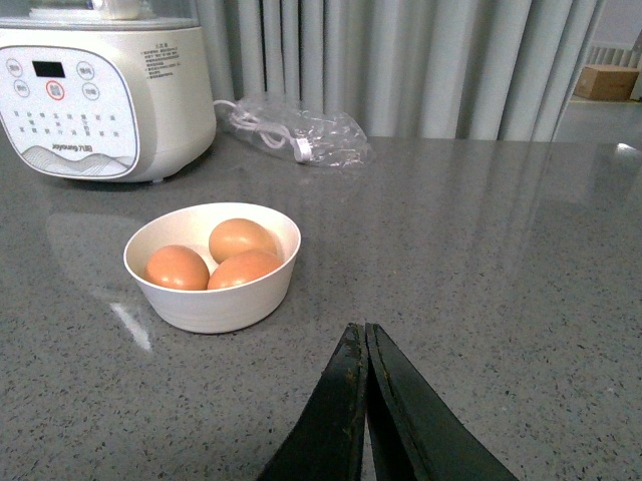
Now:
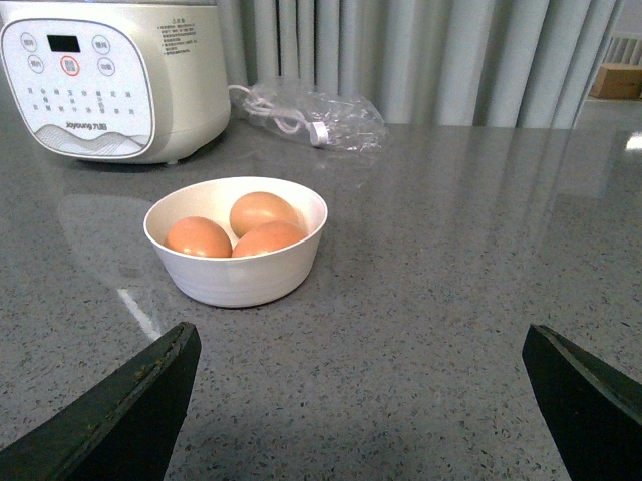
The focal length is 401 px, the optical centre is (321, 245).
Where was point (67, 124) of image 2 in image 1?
[53, 146]
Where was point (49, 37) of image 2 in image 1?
[34, 63]
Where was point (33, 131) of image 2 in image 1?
[20, 152]
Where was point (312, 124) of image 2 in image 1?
[296, 141]
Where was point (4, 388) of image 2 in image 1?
out of view
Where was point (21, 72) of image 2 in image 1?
[7, 96]
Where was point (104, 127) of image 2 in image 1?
[90, 149]
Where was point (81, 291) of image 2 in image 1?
[65, 317]
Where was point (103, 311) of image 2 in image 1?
[85, 337]
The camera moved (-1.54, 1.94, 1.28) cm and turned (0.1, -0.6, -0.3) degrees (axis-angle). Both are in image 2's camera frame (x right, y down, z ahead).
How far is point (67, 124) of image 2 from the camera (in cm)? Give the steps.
Same point in image 1: (53, 146)
Lens distortion: small
With the camera's turn undone = (53, 146) rotated by (-0.1, 0.6, 0.3) degrees = (60, 146)
Parallax in y = 146 − 124 = 22 px
Pixels from centre = 146 − 245 = -99 px
Depth = (focal length × move down − pixels from centre × move ahead) ÷ parallax = (401 × 1.94 − (-99) × 1.28) ÷ 22 = (777.94 − (-126.72)) ÷ 22 = 904.66 ÷ 22 = 41.1 cm
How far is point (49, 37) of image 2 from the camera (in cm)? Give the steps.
Same point in image 1: (34, 63)
Lens distortion: small
With the camera's turn undone = (34, 63) rotated by (-0.1, 0.6, 0.3) degrees = (41, 64)
Parallax in y = 64 − 37 = 27 px
Pixels from centre = 64 − 245 = -181 px
Depth = (focal length × move down − pixels from centre × move ahead) ÷ parallax = (401 × 1.94 − (-181) × 1.28) ÷ 27 = (777.94 − (-231.68)) ÷ 27 = 1009.62 ÷ 27 = 37.4 cm
